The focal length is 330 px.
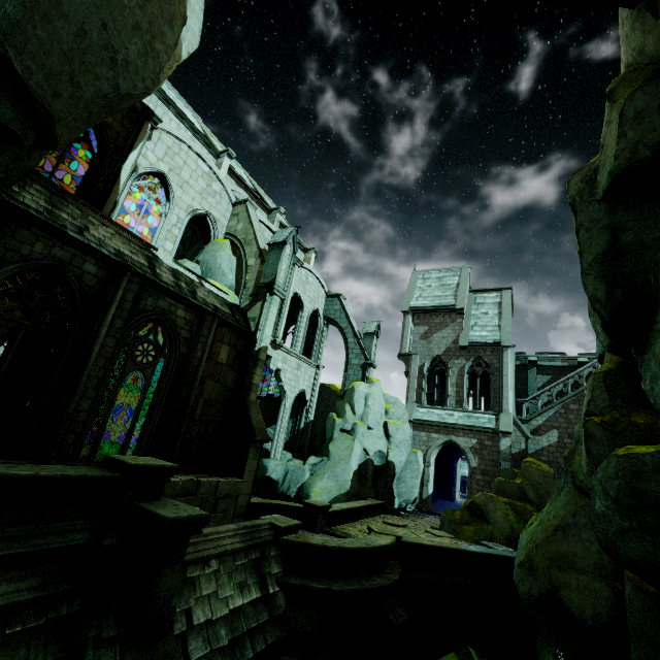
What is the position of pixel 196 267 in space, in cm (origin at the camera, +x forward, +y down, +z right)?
(1652, -312, -668)

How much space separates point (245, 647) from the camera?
6301 mm

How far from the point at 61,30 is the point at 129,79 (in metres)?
1.65

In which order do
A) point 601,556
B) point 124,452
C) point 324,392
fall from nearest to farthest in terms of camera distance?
point 601,556
point 124,452
point 324,392

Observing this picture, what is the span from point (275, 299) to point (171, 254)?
18.0 ft

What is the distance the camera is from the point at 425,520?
2023 cm

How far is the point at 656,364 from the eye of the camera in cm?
661

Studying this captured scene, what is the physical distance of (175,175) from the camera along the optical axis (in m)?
16.0

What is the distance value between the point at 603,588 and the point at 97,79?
53.7 feet

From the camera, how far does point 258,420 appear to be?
13.2 meters

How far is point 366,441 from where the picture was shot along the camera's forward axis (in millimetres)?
21562

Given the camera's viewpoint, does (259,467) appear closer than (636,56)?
No

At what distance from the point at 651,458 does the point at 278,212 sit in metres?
26.6

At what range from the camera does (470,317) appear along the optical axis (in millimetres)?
28484

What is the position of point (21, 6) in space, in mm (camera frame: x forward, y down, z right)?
(5488, -5377, -5137)

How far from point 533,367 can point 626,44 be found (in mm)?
22733

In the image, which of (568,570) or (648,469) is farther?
(568,570)

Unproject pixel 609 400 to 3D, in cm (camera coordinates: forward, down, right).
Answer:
(918, 197, 779)

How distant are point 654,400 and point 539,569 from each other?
6007 millimetres

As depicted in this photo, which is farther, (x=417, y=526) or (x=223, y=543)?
(x=417, y=526)

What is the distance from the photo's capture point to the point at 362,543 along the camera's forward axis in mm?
9359

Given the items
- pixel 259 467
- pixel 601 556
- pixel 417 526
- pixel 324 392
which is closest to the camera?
pixel 601 556

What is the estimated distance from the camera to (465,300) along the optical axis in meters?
28.1
